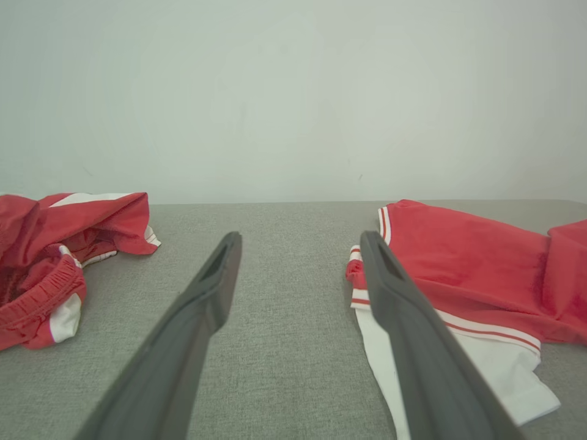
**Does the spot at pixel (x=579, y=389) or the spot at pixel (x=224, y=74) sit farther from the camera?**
spot at pixel (x=224, y=74)

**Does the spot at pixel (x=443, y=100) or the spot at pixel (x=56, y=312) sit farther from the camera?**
spot at pixel (x=443, y=100)

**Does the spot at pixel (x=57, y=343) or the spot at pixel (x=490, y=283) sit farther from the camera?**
spot at pixel (x=490, y=283)

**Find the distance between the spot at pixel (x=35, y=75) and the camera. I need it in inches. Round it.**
21

